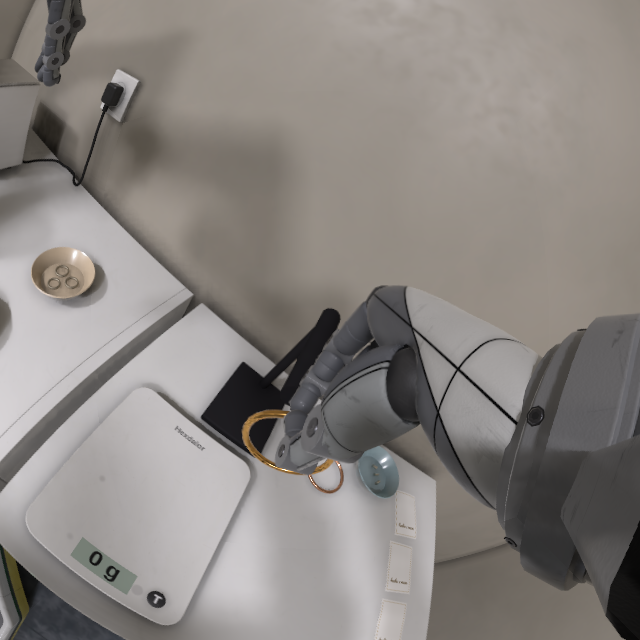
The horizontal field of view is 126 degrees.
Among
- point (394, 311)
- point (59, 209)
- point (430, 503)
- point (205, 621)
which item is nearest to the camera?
point (394, 311)

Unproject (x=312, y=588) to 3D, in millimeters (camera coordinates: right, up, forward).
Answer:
(-9, -329, 250)

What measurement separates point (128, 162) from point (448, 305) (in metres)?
0.56

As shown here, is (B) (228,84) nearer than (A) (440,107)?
No

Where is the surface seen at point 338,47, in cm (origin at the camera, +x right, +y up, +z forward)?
(2.3, 34.1, 25.2)

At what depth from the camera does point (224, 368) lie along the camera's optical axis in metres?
0.41

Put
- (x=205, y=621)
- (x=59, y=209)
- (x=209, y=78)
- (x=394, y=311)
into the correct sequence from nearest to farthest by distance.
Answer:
(x=394, y=311) < (x=205, y=621) < (x=209, y=78) < (x=59, y=209)

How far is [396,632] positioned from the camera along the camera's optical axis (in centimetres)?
23.7

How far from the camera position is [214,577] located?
204mm

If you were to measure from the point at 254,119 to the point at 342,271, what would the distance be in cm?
24.7

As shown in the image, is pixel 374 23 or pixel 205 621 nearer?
pixel 205 621

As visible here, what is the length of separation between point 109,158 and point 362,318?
57.1cm

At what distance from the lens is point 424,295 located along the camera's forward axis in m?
0.11

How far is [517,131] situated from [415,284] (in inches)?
10.00

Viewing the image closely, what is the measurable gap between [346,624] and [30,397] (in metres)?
0.46

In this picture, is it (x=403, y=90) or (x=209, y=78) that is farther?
(x=209, y=78)

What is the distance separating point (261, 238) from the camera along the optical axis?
40.3 centimetres

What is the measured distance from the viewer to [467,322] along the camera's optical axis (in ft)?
0.25

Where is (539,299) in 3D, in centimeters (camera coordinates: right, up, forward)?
(31.7, 3.0, 33.8)

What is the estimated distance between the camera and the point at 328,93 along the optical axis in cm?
28.7

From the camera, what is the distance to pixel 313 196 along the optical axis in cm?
35.8

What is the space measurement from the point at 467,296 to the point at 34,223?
684mm

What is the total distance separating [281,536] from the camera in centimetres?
28.4
